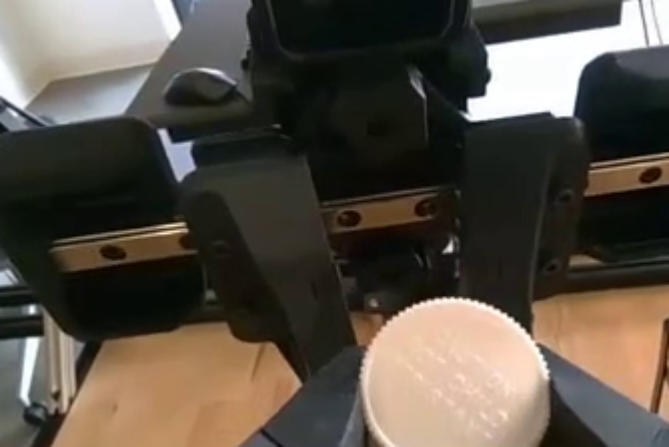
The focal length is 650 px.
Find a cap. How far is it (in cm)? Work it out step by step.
Position in the image: (457, 391)
Endpoints: (363, 400), (549, 400)
Size in the image = 549 − 363 = 186 px
Actual size ≈ 2.5 cm
Distance = focal length × actual size ÷ size in the image = 650 × 2.5 ÷ 186 = 8.7 cm
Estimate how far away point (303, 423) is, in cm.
7.6
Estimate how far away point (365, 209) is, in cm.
15.7
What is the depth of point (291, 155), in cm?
14.3
